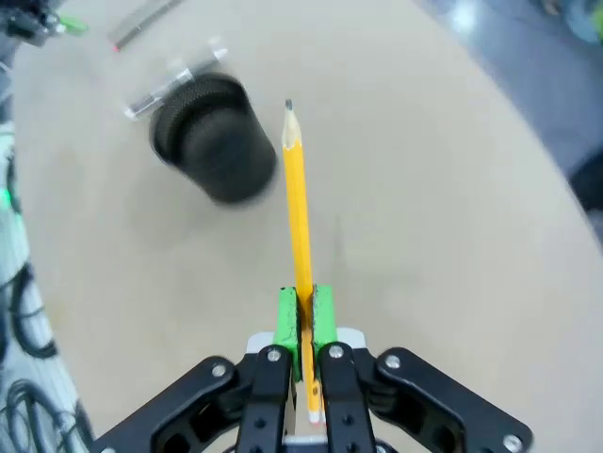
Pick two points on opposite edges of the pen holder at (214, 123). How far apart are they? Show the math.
True size: about 7.6 cm
Edges: (170, 164), (257, 120)
Size in pixels = sqrt((257 - 170)^2 + (164 - 120)^2) = 97 px
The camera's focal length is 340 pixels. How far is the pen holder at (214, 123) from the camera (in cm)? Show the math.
Distance = focal length * true size / size in pixels = 340 * 7.6 / 97 = 26.6 cm
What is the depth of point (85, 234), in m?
0.345
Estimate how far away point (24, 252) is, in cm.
50.9
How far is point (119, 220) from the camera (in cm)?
34.2
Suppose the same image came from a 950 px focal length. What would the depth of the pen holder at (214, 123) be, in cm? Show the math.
Distance = focal length * true size / size in pixels = 950 * 7.6 / 97 = 74.4 cm
